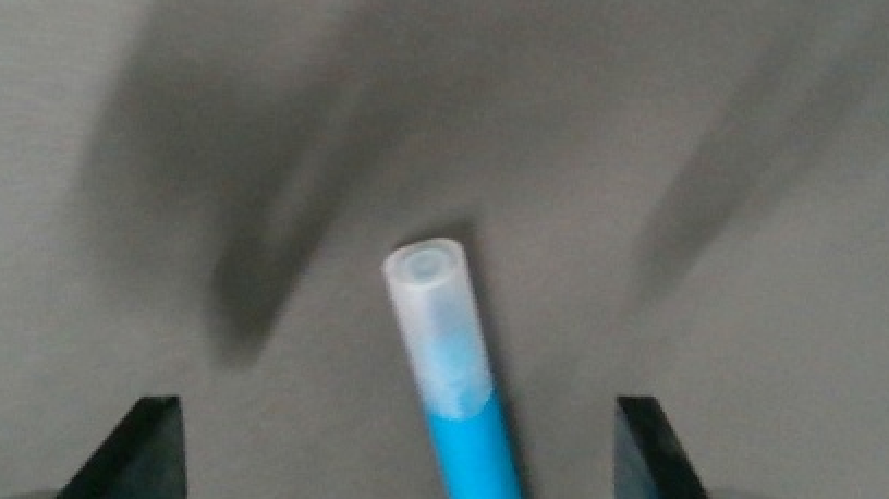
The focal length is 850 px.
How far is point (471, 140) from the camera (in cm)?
15.4
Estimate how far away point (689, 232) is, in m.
0.17
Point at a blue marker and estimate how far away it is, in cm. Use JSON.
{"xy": [428, 275], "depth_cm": 16.0}
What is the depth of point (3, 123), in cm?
13.5
